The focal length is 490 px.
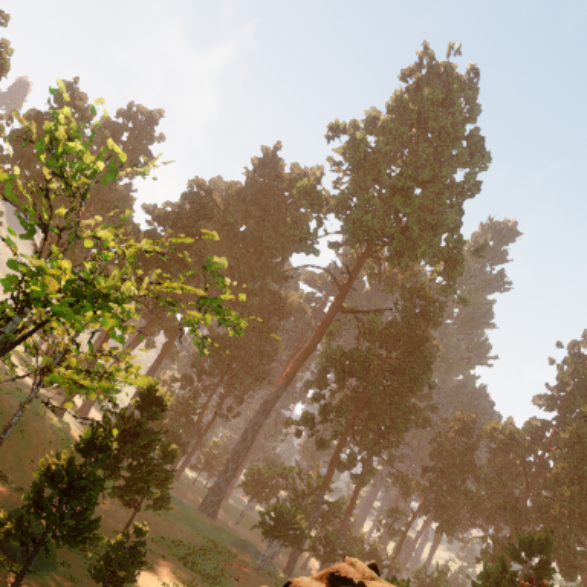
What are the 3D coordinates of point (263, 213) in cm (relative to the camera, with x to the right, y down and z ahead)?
(-317, -808, 5284)

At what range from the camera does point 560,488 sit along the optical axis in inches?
1761

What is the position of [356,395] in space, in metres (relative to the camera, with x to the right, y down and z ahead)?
(5.95, 9.74, 45.25)

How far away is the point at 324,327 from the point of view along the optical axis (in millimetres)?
48395

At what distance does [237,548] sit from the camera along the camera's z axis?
36518mm

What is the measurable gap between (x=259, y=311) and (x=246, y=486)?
20.2 meters

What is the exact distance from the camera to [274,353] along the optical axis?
54340 millimetres

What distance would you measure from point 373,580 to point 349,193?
147 ft

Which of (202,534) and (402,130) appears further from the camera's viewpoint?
(402,130)

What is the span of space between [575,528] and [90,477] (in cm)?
4688

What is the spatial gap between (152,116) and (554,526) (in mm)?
56555

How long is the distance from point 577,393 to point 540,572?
29602 millimetres

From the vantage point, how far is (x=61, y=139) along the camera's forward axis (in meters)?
11.0

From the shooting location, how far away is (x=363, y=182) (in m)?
54.5

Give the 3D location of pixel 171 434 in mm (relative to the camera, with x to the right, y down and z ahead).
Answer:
(-11930, 13982, 46342)

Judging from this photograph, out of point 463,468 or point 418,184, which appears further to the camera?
point 463,468

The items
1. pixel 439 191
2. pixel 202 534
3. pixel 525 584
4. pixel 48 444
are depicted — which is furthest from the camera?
pixel 439 191

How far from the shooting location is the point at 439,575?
4600 cm

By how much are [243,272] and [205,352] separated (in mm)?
39632

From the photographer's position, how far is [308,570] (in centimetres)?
5353

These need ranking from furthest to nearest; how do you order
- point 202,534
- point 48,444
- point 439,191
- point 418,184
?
point 439,191 → point 418,184 → point 202,534 → point 48,444

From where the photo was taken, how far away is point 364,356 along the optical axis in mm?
43908

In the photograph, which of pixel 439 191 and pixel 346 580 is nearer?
pixel 346 580
